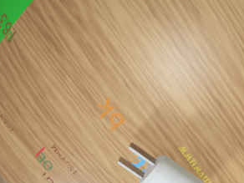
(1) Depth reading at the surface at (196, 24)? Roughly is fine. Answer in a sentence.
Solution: It's about 111 millimeters away.
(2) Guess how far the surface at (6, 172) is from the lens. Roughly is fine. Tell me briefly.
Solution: Depth: 176 millimeters.
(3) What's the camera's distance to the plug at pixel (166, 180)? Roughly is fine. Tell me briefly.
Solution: 113 millimeters or so.
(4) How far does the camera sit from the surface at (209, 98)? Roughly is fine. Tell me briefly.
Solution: Depth: 117 millimeters.
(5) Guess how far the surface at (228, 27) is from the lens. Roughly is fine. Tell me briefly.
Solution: Depth: 106 millimeters.
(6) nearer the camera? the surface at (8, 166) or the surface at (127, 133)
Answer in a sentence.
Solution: Pretty sure it's the surface at (127, 133).
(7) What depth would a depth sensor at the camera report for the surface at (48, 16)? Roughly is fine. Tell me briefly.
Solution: 133 millimeters.
